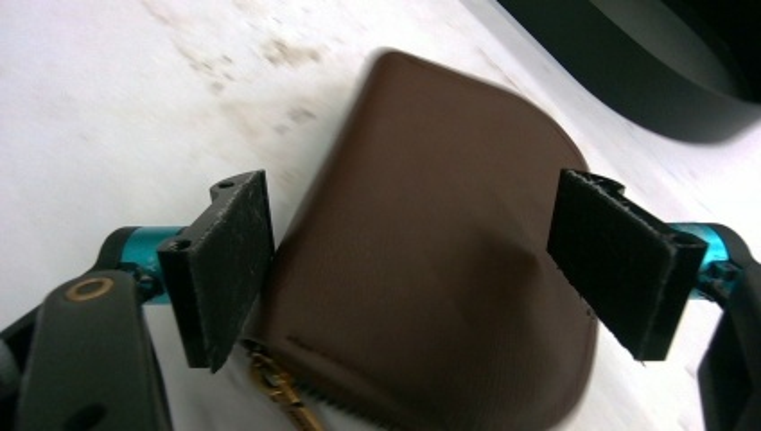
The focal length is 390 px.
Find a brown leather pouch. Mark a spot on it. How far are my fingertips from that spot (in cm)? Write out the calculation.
Where the fingertips would meet: pixel (410, 237), depth ~ 11.2 cm
Brown leather pouch: pixel (424, 318), depth ~ 8.8 cm
Ahead = object depth - fingertip depth = 8.8 - 11.2 = -2.4 cm
Right of the fingertips ~ 0.1 cm
Down from the fingertips ~ 1.7 cm
Straight-line distance = sqrt(ahead**2 + right**2 + down**2) = sqrt((-2.4)**2 + 0.1**2 + 1.7**2) = 2.9 cm
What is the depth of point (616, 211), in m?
0.080
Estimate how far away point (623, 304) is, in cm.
7.8
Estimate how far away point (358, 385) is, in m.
0.081
